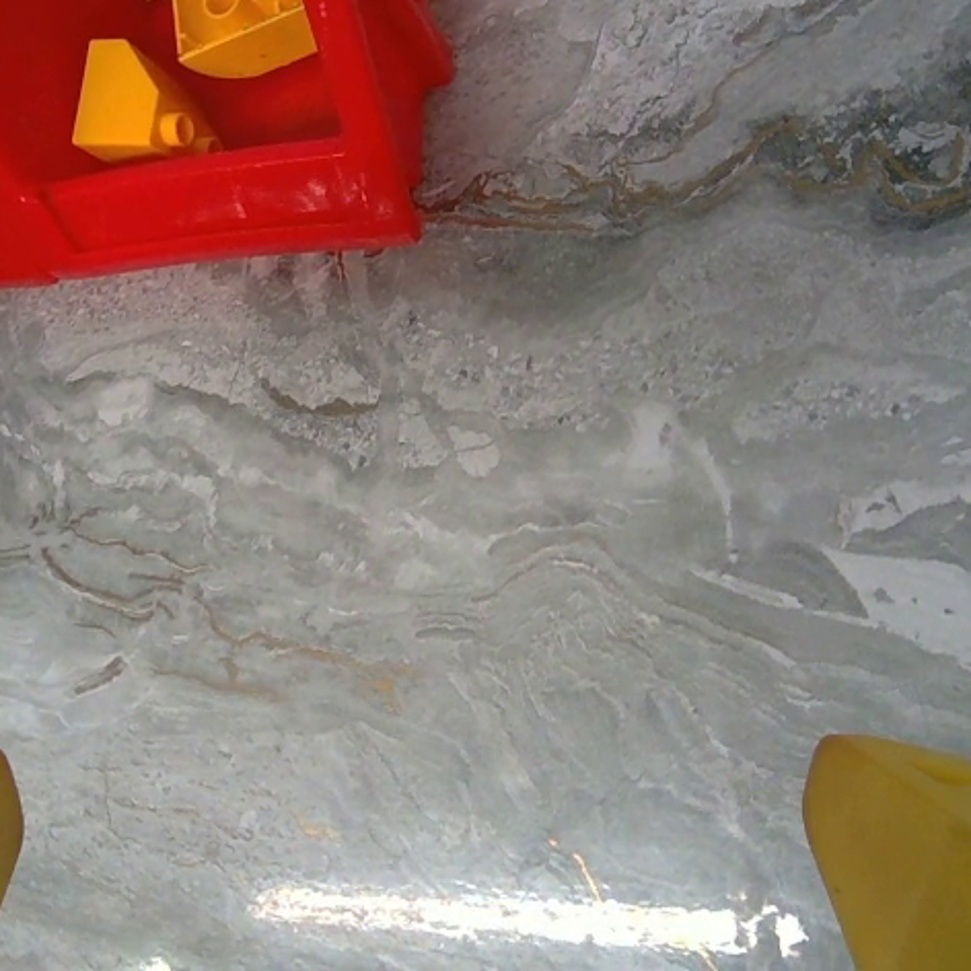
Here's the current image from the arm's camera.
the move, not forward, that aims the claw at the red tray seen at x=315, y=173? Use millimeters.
Roughly 22 mm to the left and 56 mm up.
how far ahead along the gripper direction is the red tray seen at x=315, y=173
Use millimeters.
Looks like 139 mm.
